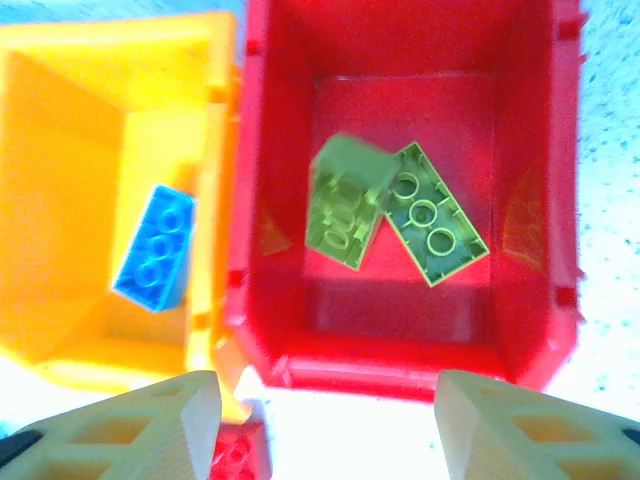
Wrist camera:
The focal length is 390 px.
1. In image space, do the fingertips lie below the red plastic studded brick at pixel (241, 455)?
no
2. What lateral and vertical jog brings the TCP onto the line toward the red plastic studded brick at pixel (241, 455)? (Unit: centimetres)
left: 4.4; down: 11.7
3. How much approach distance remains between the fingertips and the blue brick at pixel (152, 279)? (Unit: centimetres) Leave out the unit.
11.7
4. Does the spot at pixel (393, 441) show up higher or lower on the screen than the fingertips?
lower
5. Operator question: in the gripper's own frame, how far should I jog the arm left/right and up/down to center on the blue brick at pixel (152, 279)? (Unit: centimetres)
left: 9.6; down: 4.1
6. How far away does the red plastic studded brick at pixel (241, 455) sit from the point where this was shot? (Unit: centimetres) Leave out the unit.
20.4
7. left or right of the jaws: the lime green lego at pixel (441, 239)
right
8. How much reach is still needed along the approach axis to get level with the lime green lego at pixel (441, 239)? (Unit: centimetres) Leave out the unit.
10.1
